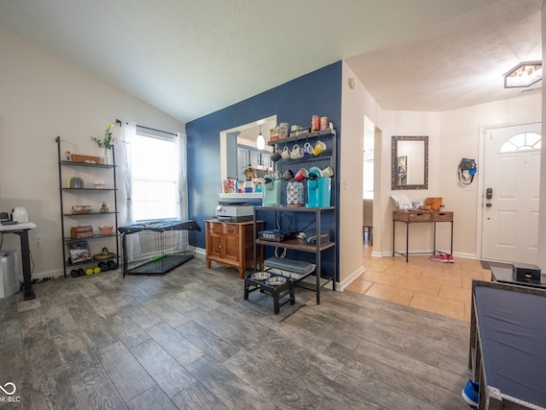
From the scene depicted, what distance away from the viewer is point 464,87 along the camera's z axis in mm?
2902

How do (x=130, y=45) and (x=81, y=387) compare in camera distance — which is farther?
(x=130, y=45)

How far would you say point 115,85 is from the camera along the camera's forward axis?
374 centimetres

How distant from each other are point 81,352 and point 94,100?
359 cm

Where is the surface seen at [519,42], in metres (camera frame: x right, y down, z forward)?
(2.38, -1.56, 2.02)

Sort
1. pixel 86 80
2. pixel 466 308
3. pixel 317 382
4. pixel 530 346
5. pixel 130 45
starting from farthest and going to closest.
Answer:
pixel 86 80, pixel 130 45, pixel 466 308, pixel 317 382, pixel 530 346

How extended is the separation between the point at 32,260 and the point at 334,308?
3.95 metres

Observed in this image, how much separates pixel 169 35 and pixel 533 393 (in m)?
3.58

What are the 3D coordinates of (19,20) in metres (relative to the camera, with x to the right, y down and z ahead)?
(-2.97, -2.17, 2.75)

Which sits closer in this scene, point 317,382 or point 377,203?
point 317,382

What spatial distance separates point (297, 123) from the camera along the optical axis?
281cm

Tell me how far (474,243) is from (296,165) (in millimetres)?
3333

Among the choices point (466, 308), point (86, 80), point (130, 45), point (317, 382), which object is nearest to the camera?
point (317, 382)

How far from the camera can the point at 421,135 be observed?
151 inches

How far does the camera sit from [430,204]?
12.4 ft

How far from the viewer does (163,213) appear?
14.2 feet

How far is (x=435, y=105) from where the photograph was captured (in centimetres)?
349

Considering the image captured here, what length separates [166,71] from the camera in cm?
313

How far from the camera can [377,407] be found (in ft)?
3.62

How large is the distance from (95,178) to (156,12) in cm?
255

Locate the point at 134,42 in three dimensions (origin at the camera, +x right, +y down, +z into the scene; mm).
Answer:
(-1635, -1935, 2726)

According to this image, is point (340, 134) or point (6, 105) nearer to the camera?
point (340, 134)

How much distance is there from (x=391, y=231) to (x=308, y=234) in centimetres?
226
